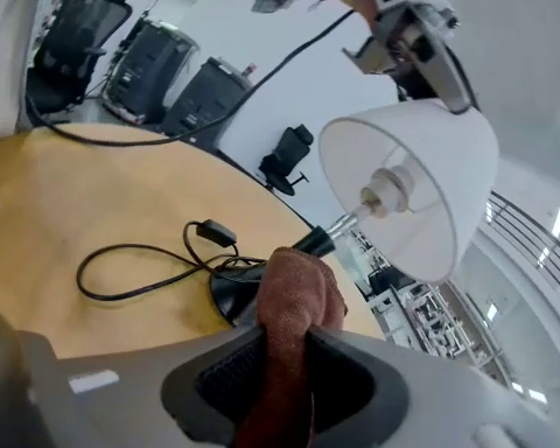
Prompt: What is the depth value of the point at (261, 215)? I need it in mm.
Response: In camera coordinates, the point at (261, 215) has a depth of 444 mm.

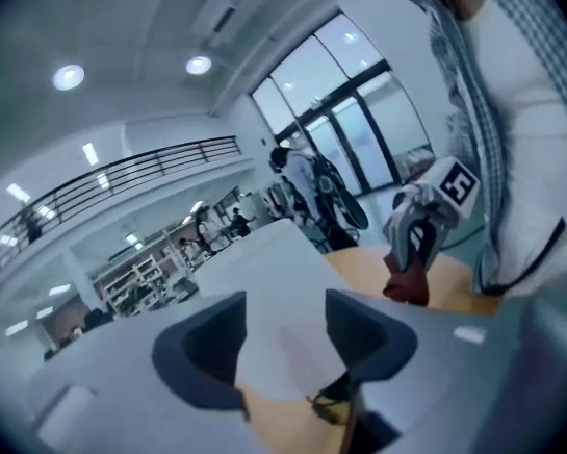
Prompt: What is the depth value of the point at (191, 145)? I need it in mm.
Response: In camera coordinates, the point at (191, 145) has a depth of 3403 mm.

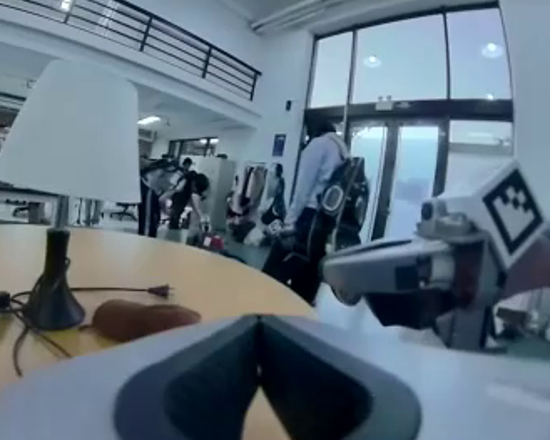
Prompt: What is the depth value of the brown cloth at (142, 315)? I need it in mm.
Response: In camera coordinates, the brown cloth at (142, 315) has a depth of 306 mm.

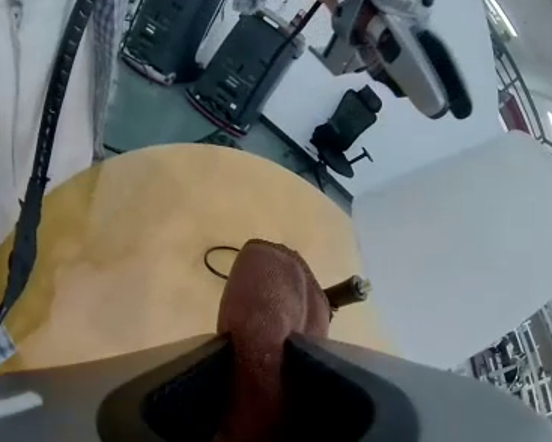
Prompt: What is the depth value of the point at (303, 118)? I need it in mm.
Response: In camera coordinates, the point at (303, 118) has a depth of 2281 mm.

